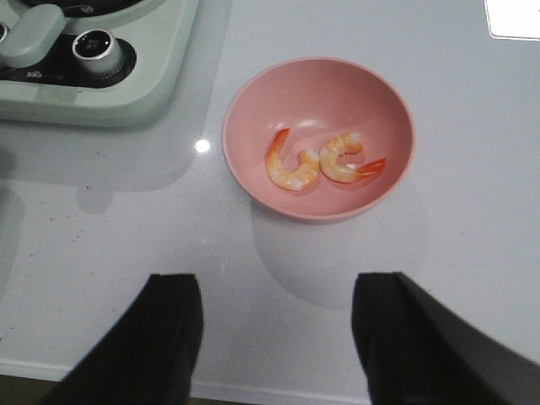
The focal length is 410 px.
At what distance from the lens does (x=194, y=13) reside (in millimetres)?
378

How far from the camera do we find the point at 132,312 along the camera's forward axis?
9.3cm

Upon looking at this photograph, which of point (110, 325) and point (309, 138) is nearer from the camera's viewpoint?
point (110, 325)

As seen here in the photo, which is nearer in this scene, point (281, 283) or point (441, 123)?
point (281, 283)

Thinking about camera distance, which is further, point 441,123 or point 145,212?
point 441,123

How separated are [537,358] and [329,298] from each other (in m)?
0.142

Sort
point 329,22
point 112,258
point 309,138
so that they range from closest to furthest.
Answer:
point 112,258 → point 309,138 → point 329,22

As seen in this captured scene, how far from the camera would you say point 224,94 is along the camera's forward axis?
1.269ft

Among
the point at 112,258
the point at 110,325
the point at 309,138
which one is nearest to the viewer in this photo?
the point at 110,325

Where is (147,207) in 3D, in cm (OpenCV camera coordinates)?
(-9.8, 1.2, 34.0)

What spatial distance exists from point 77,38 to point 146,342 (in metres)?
0.295

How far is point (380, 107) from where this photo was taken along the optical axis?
320mm

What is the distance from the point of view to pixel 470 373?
71 mm

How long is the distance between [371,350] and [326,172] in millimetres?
243

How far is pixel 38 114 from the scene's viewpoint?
331mm

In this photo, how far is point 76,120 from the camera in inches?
13.15

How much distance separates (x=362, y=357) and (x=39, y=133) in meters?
0.365

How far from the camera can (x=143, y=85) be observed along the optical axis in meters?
0.318

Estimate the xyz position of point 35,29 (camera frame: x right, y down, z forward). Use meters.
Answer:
(-0.162, -0.114, 0.293)

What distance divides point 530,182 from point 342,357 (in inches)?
8.12

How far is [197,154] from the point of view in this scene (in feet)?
1.181

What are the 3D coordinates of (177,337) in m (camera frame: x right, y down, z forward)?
(-0.019, 0.030, 0.088)

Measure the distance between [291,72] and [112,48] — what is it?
135 millimetres
